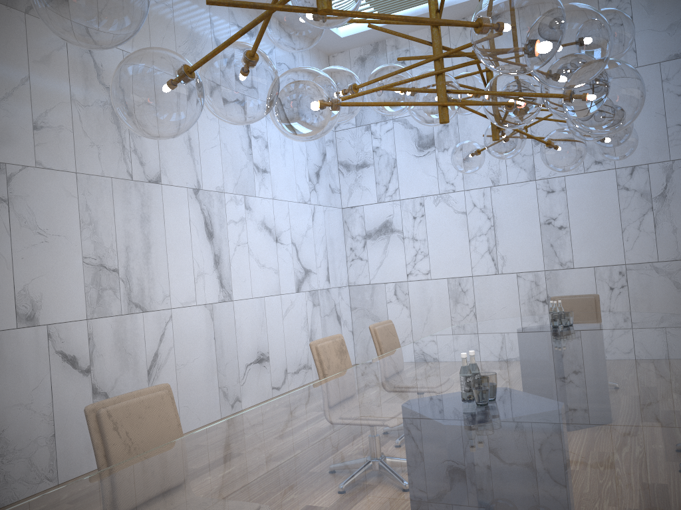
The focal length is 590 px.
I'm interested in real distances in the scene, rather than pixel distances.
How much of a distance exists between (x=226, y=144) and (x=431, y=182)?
10.8ft

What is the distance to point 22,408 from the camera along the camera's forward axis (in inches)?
173

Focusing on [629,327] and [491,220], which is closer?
[629,327]

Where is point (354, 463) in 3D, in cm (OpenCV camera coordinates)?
(4, 67, 188)

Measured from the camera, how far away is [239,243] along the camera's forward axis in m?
6.96

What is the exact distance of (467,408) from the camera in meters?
2.47

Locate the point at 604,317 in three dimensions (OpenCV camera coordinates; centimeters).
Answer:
(244, 58, 546)

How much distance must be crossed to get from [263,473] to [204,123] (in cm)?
535

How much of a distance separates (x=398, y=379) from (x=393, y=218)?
596 cm

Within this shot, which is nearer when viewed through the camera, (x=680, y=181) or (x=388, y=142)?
(x=680, y=181)

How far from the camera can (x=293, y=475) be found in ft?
5.95

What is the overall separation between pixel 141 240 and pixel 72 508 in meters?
4.14

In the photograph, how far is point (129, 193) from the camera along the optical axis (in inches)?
217

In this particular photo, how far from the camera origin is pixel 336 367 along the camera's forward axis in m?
4.22

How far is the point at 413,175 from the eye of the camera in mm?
8914

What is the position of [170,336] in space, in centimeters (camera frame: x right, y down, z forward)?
(-168, 80, 582)

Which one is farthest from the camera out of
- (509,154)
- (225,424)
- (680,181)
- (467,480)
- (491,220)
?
(491,220)

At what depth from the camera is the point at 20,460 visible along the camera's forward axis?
14.2ft

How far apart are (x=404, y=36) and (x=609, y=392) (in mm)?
1765

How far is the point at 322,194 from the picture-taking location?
351 inches

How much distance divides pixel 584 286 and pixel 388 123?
12.2 ft

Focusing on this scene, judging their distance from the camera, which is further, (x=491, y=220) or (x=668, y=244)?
(x=491, y=220)

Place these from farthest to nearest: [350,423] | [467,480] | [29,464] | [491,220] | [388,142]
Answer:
[388,142] → [491,220] → [29,464] → [350,423] → [467,480]
